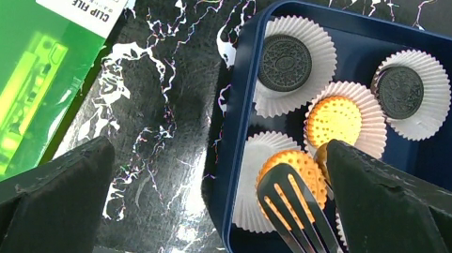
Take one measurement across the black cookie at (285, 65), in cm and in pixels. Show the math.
Physical span ≈ 4.4 cm
Endpoints: (281, 91), (291, 36)
Span in the image = √((291 − 281)² + (91 − 36)²) = 56 px
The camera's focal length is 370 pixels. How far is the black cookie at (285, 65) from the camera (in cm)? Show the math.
Distance = focal length × physical span ÷ span in the image = 370 × 4.4 ÷ 56 = 29.1 cm
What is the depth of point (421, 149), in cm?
32.9
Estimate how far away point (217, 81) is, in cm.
29.5
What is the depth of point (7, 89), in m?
0.246
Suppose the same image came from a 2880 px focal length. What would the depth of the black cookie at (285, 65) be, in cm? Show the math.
Distance = focal length × physical span ÷ span in the image = 2880 × 4.4 ÷ 56 = 226.3 cm
